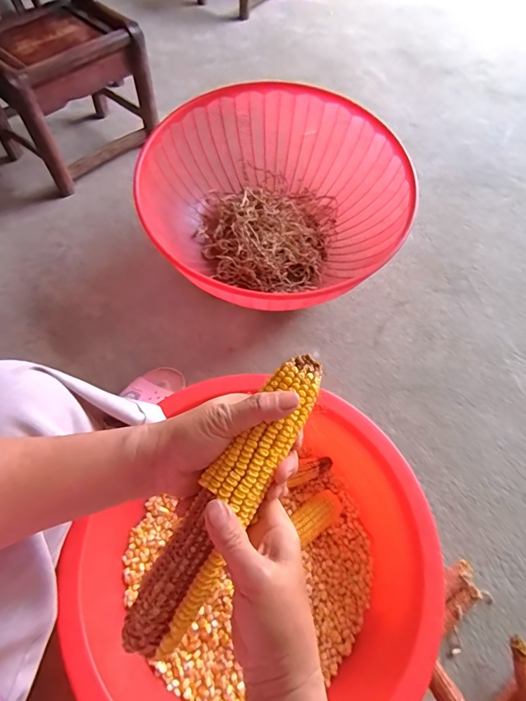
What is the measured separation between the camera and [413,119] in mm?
1348

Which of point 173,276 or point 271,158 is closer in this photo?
point 173,276

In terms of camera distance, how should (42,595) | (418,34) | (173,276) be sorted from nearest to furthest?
(42,595), (173,276), (418,34)

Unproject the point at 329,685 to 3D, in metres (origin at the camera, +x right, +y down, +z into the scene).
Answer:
(0.096, 0.482, 0.566)

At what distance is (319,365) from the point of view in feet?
1.009

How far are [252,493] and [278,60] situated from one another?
175.9 cm

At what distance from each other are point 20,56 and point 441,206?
1.116 metres

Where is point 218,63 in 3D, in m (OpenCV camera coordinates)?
(-0.170, -1.093, 1.499)

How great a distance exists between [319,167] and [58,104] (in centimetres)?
64.7

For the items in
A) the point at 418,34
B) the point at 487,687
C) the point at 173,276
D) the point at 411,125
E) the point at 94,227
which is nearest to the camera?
the point at 487,687

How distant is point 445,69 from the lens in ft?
5.090

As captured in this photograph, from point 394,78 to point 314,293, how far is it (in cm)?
130.6

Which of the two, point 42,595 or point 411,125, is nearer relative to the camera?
point 42,595

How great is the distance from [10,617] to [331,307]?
0.789 m

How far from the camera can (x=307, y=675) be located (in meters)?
0.237

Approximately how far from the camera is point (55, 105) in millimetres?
923

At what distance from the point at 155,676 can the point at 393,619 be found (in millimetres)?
352

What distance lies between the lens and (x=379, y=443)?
64.9 cm

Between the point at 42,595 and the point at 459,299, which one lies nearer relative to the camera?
the point at 42,595

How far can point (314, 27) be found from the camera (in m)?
1.695

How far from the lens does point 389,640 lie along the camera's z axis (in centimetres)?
55.4

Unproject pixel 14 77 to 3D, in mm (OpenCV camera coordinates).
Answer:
(-515, -566, 816)

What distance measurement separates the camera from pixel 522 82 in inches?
59.96
